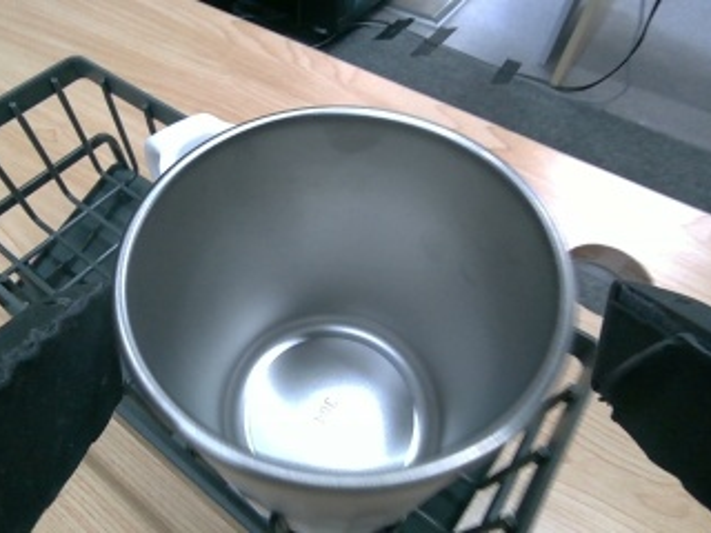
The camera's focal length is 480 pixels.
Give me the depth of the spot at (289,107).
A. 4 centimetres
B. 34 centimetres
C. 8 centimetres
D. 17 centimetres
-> B. 34 centimetres
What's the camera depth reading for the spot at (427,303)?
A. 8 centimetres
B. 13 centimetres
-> B. 13 centimetres
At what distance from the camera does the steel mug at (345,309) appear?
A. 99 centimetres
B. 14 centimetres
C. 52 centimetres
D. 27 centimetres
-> B. 14 centimetres
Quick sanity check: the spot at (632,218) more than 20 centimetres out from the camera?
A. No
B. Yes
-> B. Yes
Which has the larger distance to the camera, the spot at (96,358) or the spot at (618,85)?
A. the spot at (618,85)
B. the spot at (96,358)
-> A. the spot at (618,85)
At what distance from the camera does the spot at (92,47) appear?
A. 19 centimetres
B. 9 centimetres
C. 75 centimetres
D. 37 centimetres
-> D. 37 centimetres
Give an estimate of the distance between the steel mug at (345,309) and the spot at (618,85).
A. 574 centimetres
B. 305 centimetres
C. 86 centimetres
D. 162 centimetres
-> D. 162 centimetres
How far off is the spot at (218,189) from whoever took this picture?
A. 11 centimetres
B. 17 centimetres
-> A. 11 centimetres
